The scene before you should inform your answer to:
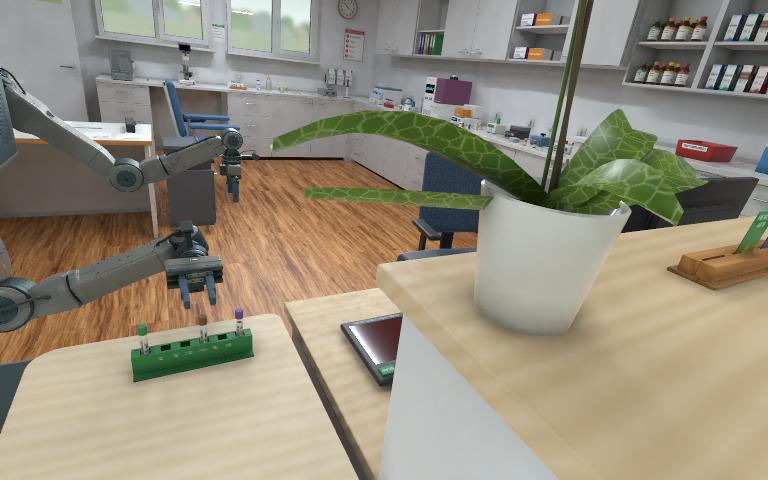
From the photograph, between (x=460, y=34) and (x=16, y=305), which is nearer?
(x=16, y=305)

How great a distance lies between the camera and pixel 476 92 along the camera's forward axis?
447.2 centimetres

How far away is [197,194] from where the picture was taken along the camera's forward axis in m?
3.225

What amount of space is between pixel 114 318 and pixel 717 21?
3670mm

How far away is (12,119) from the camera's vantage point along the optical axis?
114.9cm

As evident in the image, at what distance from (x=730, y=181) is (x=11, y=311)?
163.6 centimetres

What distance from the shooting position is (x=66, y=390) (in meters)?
0.716

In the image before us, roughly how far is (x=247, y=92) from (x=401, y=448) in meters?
5.384

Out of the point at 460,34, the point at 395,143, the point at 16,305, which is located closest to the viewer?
the point at 16,305

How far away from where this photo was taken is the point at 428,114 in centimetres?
452.7

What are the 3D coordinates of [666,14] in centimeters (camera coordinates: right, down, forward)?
(188.8, -150.7, 273.7)

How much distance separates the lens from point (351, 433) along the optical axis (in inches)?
27.78

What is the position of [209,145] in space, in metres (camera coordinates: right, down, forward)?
(-0.611, -0.331, 1.433)

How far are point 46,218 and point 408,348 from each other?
12.175ft

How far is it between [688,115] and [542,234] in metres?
3.154

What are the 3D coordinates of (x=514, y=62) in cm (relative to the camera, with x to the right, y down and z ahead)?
(121.1, -164.7, 380.0)

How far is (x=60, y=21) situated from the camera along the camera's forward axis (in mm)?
4366

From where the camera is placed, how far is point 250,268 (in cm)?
276.0

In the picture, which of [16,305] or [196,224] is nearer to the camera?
[16,305]

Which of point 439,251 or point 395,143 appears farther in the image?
point 395,143

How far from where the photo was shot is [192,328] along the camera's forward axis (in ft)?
2.994

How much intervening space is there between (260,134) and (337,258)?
10.295 ft

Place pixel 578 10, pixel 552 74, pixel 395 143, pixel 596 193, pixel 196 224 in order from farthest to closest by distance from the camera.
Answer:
pixel 395 143
pixel 552 74
pixel 196 224
pixel 596 193
pixel 578 10
